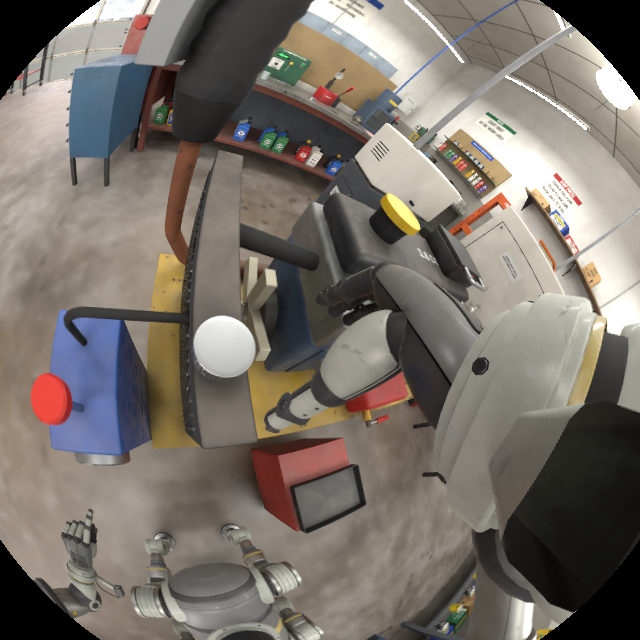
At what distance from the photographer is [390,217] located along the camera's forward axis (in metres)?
0.373

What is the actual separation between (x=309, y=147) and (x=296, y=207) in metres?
0.624

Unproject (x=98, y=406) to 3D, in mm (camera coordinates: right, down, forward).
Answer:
(-284, 111, 188)

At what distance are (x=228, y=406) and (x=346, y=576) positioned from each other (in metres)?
1.610

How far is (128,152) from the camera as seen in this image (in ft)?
3.667

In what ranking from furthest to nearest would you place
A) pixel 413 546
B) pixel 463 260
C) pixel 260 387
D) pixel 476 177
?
pixel 476 177, pixel 413 546, pixel 260 387, pixel 463 260

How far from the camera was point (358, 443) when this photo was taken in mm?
1282

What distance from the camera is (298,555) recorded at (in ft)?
2.510

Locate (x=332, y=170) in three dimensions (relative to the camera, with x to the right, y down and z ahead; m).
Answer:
(0.127, -1.524, 2.048)

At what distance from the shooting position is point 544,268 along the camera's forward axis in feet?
1.636

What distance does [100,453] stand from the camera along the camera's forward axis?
165mm

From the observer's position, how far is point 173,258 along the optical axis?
26.83 inches

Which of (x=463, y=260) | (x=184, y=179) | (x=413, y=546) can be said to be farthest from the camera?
(x=413, y=546)

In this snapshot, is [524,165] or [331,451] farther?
[524,165]

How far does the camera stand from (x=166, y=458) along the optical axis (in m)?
0.717

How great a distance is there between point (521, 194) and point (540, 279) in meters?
3.217

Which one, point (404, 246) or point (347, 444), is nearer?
point (404, 246)

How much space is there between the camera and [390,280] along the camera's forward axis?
0.306 feet

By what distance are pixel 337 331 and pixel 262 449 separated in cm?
80.7

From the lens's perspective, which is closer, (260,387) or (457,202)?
(260,387)

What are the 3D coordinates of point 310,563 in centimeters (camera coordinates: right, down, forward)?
(-5.1, 130.2, 76.2)

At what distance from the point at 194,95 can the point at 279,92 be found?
1.612 m

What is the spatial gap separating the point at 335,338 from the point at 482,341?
1.144 feet
